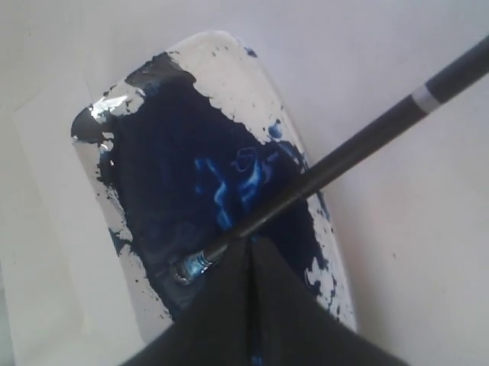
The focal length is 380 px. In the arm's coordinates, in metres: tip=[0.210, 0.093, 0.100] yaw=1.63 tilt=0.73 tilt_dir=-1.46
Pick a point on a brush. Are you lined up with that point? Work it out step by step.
Brush: at (344, 156)
Spot straight below the gripper: (371, 184)
Offset right in the image ≈ -0.009 m
Offset up in the image ≈ 0.017 m
Image right, in the arm's axes = (cos(yaw), sin(yaw)) = (cos(1.63), sin(1.63)) = (-0.059, 0.998)
Image up, in the arm's axes = (-sin(yaw), cos(yaw)) = (-0.998, -0.059)
Move = offset right × image right + offset up × image up = -0.009 × (-0.059, 0.998) + 0.017 × (-0.998, -0.059) = (-0.016, -0.010) m
New position = tip + move = (0.210, 0.093) + (-0.016, -0.010) = (0.194, 0.083) m
Length of the move = √((-0.016)² + (-0.010)²) = 0.019 m
Lined up (within 0.02 m)? 0.019 < 0.02, so yes
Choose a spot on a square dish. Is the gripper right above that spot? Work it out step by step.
Square dish: at (229, 69)
Spot straight below the gripper: (371, 184)
Offset right in the image ≈ -0.086 m
Offset up in the image ≈ 0.047 m
Image right, in the arm's axes = (cos(yaw), sin(yaw)) = (cos(1.63), sin(1.63)) = (-0.059, 0.998)
Image up, in the arm's axes = (-sin(yaw), cos(yaw)) = (-0.998, -0.059)
Move = offset right × image right + offset up × image up = -0.086 × (-0.059, 0.998) + 0.047 × (-0.998, -0.059) = (-0.042, -0.089) m
New position = tip + move = (0.210, 0.093) + (-0.042, -0.089) = (0.168, 0.004) m
Length of the move = √((-0.042)² + (-0.089)²) = 0.098 m
Lined up (within 0.02 m)? 0.098 ≥ 0.02, so no
